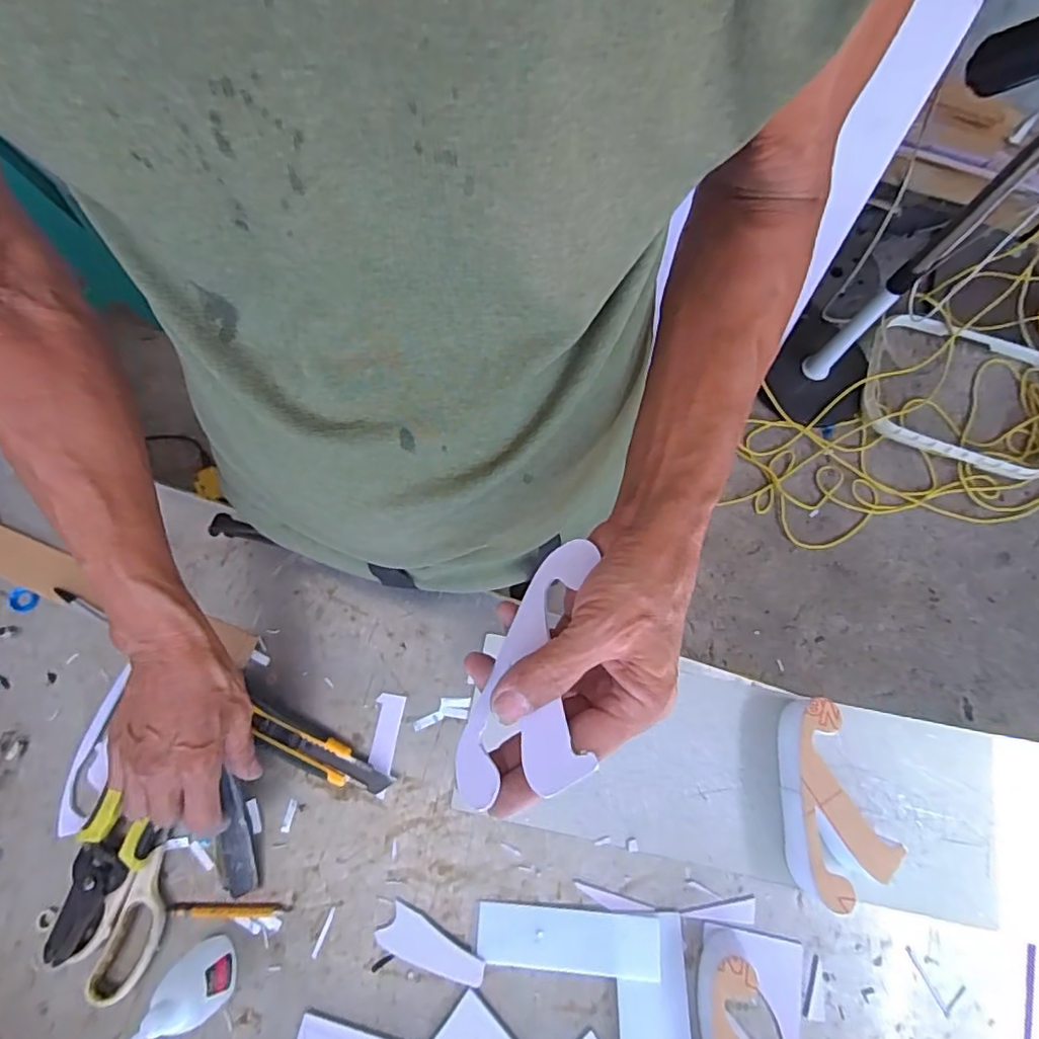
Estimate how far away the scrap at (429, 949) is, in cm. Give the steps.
Opposite edges: (387, 923), (481, 984)
Physical size: about 8.2 cm
Apparent size = sqrt((481 - 387)^2 + (984 - 923)^2) = 112 px
Focal length: about 580 px
Depth = focal length * physical size / apparent size = 580 * 8.2 / 112 = 42.5 cm
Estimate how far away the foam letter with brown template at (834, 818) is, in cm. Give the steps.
Opposite edges: (795, 701), (881, 884)
Physical size: about 15.0 cm
Apparent size = sqrt((881 - 795)^2 + (884 - 701)^2) = 202 px
Depth = focal length * physical size / apparent size = 580 * 15.0 / 202 = 43.1 cm
